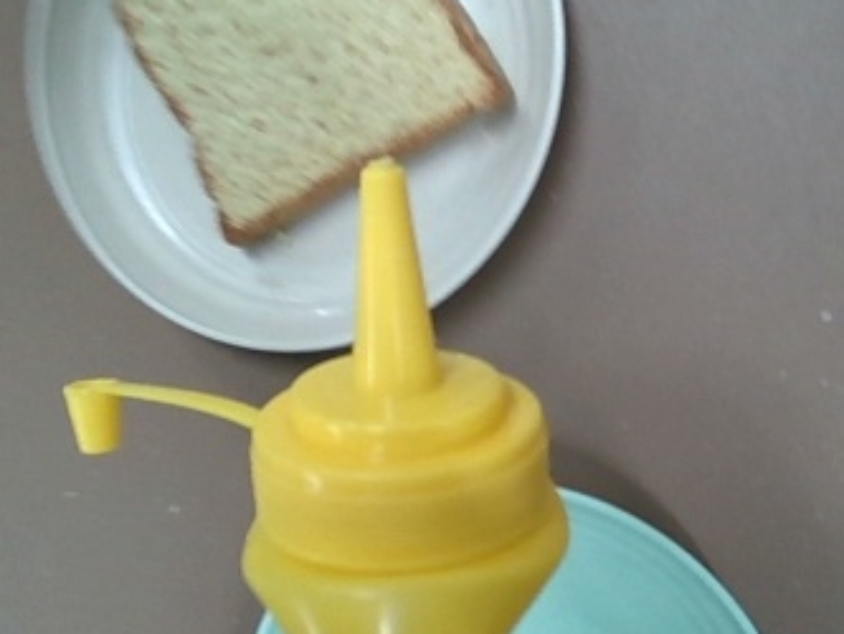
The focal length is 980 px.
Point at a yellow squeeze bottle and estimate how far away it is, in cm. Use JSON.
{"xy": [406, 536], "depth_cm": 11.2}
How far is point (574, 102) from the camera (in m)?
0.34
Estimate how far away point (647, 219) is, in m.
0.33
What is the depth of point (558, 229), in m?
0.34
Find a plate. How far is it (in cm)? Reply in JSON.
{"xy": [115, 148], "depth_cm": 37.4}
